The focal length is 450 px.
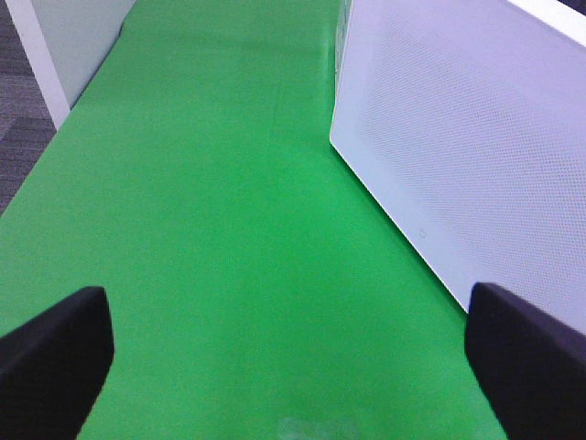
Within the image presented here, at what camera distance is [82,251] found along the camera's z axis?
0.438 meters

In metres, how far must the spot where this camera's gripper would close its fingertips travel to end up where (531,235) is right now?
0.248

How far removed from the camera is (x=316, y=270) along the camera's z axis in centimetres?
43.1

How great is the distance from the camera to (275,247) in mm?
448

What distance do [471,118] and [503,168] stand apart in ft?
0.137

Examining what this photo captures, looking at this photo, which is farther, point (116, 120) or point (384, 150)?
point (116, 120)

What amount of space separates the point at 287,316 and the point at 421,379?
0.120 metres

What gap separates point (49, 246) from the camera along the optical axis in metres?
0.442

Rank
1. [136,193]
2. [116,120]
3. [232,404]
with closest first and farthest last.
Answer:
[232,404] < [136,193] < [116,120]

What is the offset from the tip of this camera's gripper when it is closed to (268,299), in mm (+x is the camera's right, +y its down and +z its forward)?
(-20, 58, 289)

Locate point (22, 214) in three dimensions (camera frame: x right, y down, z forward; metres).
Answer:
(-0.275, 0.014, 0.466)

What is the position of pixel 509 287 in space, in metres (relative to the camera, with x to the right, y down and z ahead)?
(0.165, 0.066, 0.344)

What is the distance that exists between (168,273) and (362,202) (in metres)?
0.214

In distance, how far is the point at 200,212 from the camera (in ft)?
1.563

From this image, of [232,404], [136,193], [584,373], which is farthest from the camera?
[136,193]

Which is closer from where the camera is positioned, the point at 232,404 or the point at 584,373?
the point at 584,373

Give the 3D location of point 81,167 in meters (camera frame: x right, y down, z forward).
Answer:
(-0.238, -0.037, 0.515)

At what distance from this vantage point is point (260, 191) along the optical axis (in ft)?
1.636

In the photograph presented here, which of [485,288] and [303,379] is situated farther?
[303,379]

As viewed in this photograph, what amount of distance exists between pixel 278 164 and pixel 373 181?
115mm

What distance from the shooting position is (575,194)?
0.880 ft

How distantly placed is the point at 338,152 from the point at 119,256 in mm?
264

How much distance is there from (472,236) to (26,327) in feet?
1.097

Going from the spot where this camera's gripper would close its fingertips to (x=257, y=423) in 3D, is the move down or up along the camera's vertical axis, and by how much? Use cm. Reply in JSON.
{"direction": "down", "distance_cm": 13.6}

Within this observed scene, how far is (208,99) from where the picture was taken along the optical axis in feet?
1.994

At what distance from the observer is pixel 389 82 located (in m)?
0.395

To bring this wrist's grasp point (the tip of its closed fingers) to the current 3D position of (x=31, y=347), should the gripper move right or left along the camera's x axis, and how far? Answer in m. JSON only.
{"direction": "left", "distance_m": 0.049}
